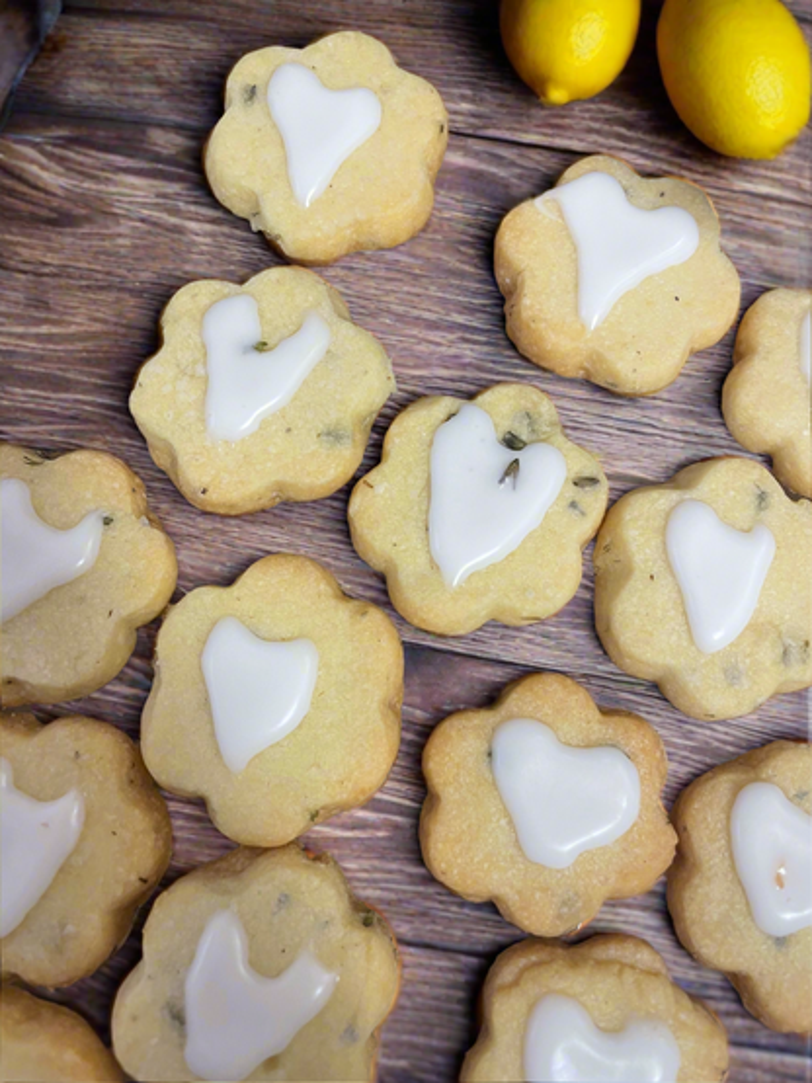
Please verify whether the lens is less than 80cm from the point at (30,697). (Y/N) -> Y.
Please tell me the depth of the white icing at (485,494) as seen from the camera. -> The estimated depth of the white icing at (485,494) from the camera is 31.0cm.
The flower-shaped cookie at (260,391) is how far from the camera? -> The camera is separated from the flower-shaped cookie at (260,391) by 30.9cm.
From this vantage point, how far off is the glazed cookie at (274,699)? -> The camera is separated from the glazed cookie at (274,699) by 30.0cm.
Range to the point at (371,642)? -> The camera is separated from the point at (371,642) by 30.7cm.
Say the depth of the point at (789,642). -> The point at (789,642) has a depth from the camera of 31.6cm.
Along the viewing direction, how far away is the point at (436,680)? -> The distance from the camera to the point at (436,680) is 31.7cm.
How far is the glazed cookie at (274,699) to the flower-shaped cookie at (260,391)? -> The 3D distance between the glazed cookie at (274,699) and the flower-shaped cookie at (260,391) comes to 7.0cm.
